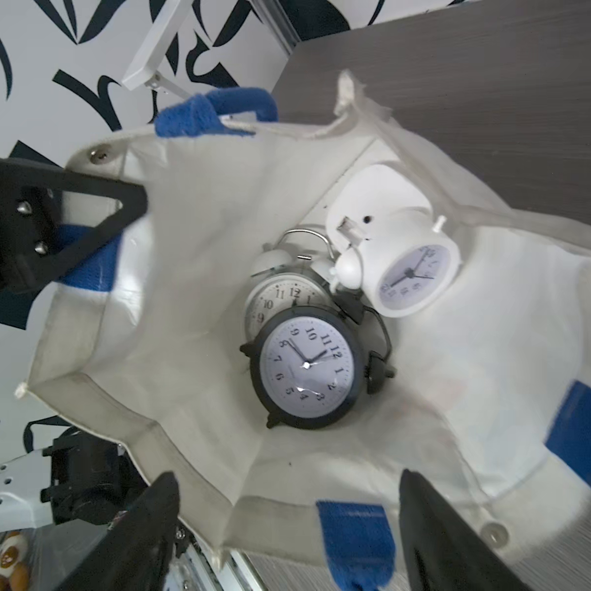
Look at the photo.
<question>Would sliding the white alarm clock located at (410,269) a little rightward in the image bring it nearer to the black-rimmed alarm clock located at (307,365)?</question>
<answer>no</answer>
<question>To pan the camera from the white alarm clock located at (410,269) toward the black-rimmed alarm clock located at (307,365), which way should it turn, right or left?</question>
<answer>left</answer>
